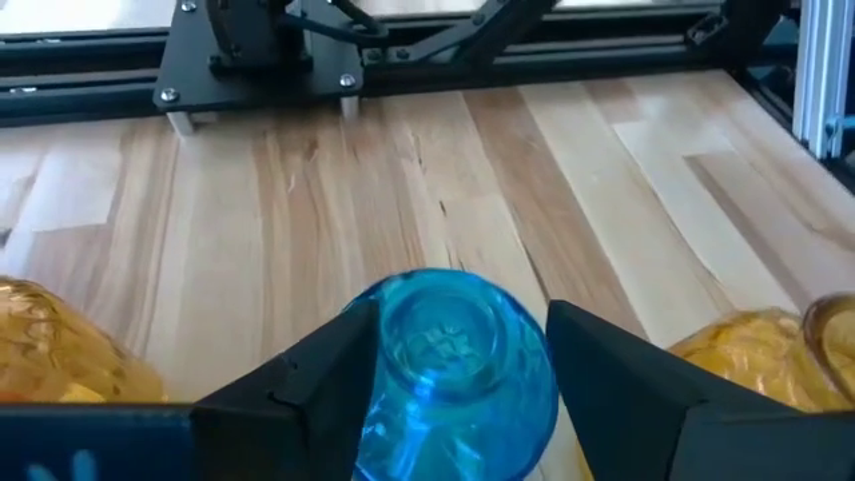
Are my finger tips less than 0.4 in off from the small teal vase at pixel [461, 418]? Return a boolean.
false
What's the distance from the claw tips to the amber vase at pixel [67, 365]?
About 0.116 m from the amber vase at pixel [67, 365].
